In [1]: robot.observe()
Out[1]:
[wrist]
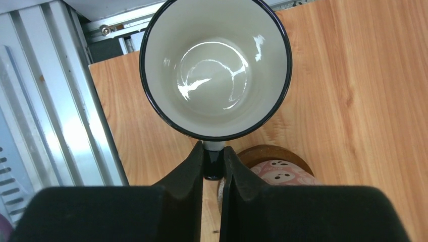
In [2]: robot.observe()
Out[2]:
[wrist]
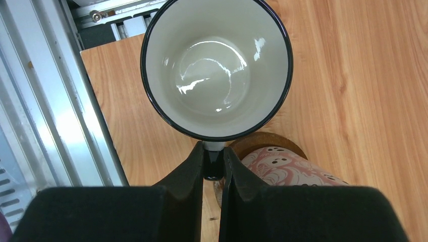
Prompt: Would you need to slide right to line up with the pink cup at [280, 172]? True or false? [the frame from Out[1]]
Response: True.

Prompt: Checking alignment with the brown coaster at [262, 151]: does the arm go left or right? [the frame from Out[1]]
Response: Relative to the gripper, the brown coaster at [262, 151] is on the right.

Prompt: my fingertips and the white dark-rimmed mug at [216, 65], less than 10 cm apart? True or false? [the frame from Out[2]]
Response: True.

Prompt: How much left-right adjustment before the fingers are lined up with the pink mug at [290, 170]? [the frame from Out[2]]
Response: The lateral shift required before the jaws line up with the pink mug at [290, 170] is 5.2 cm to the right.

